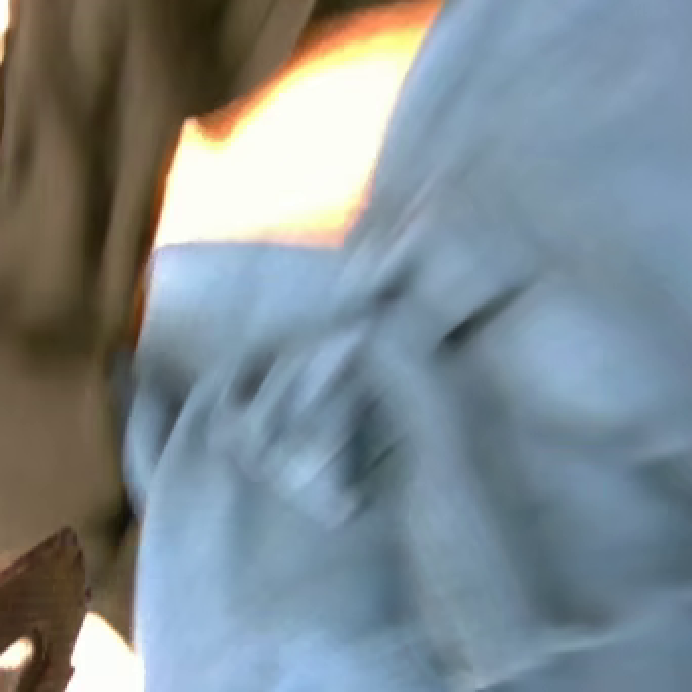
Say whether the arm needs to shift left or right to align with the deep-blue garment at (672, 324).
Right.
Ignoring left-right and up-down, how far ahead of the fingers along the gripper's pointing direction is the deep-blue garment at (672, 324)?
14.9 centimeters.
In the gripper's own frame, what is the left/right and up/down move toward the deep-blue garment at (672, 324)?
9.8 centimeters to the right, then 3.3 centimeters down.
